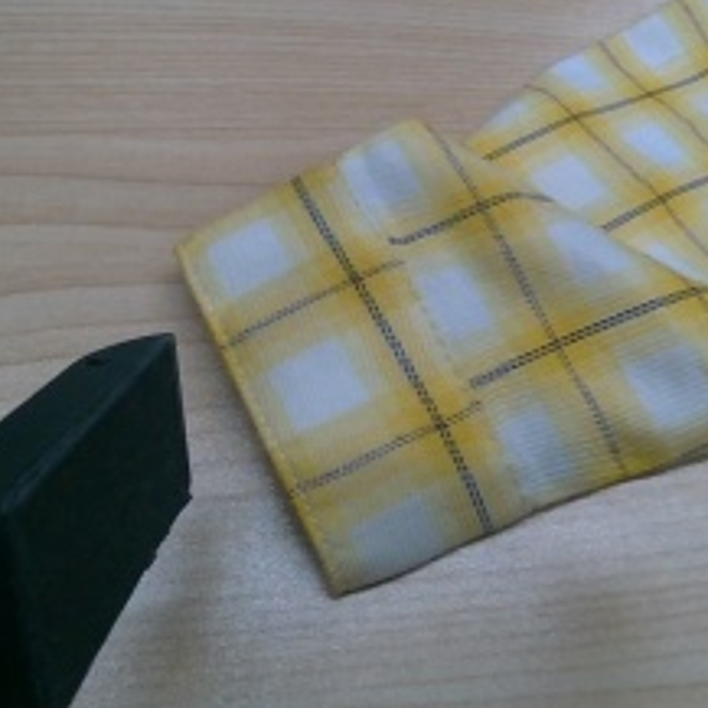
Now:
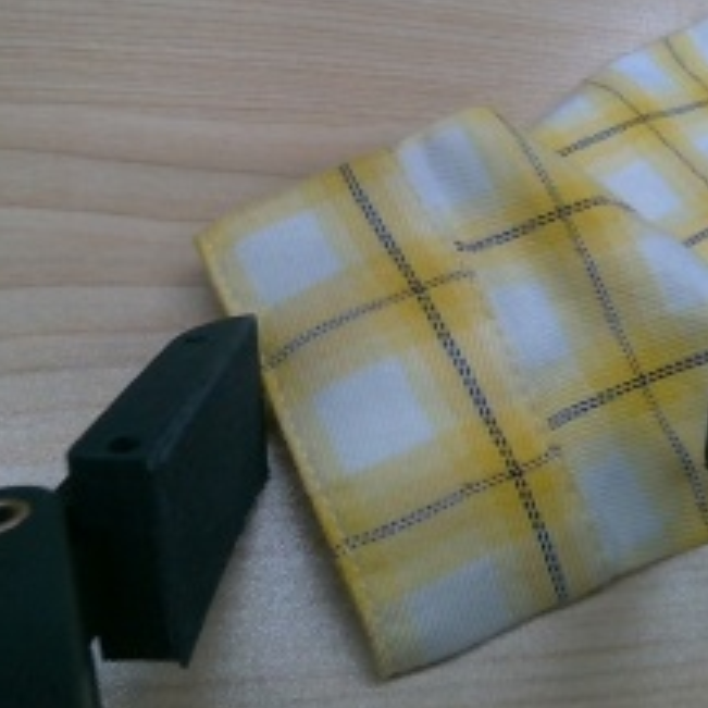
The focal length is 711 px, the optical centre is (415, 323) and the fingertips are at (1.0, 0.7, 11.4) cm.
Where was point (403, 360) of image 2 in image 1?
[343, 338]
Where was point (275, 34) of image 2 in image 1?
[247, 61]
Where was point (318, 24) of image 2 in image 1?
[284, 49]
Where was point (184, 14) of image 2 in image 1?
[167, 48]
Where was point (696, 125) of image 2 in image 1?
[626, 120]
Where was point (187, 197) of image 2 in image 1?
[174, 208]
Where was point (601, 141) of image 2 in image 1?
[534, 141]
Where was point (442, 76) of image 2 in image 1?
[397, 89]
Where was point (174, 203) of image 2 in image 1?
[163, 214]
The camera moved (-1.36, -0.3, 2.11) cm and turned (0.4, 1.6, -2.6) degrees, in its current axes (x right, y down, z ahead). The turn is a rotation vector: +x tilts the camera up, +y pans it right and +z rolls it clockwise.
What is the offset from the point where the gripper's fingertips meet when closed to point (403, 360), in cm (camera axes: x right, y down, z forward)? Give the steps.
Same point in image 1: (343, 338)
Lens distortion: small
Without the rotation = (343, 338) rotated by (-0.4, -1.6, 2.6) degrees = (322, 339)
Disparity in x = 322 - 403 = -81 px
Pixels from centre = 322 - 415 = -93 px
Depth = (focal length × move right - pixels from centre × move ahead) / disparity = (711 × (-1.36) - (-93) × 2.11) / (-81) = (-966.96 - (-196.23)) / (-81) = -770.73 / (-81) = 9.5 cm
Right of the camera = (x - centre x) × depth / focal length = (403 - 415) × 9.5 / 711 = -0.2 cm
Down from the camera = (y - centre y) × depth / focal length = (360 - 323) × 9.5 / 711 = 0.5 cm
From the fingertips = (right, down, depth) - fingertips = (-0.2, 0.5, 9.5) - (1.0, 0.7, 11.4) = (-1.2, -0.2, -1.9) cm
Would closing now pinch that exact spot? yes
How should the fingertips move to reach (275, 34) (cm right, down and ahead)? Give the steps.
Same point in image 1: (247, 61)
Lens distortion: small
Without the rotation = (247, 61) rotated by (-0.4, -1.6, 2.6) degrees = (238, 57)
Disparity in x = 238 - 275 = -37 px
Pixels from centre = 238 - 415 = -177 px
Depth = (focal length × move right - pixels from centre × move ahead) / disparity = (711 × (-1.36) - (-177) × 2.11) / (-37) = (-966.96 - (-373.47)) / (-37) = -593.49 / (-37) = 16.0 cm
Right of the camera = (x - centre x) × depth / focal length = (275 - 415) × 16.0 / 711 = -3.2 cm
Down from the camera = (y - centre y) × depth / focal length = (34 - 323) × 16.0 / 711 = -6.5 cm
From the fingertips = (right, down, depth) - fingertips = (-3.2, -6.5, 16.0) - (1.0, 0.7, 11.4) = (-4.2, -7.2, 4.6) cm
Would closing now pinch that exact spot? no
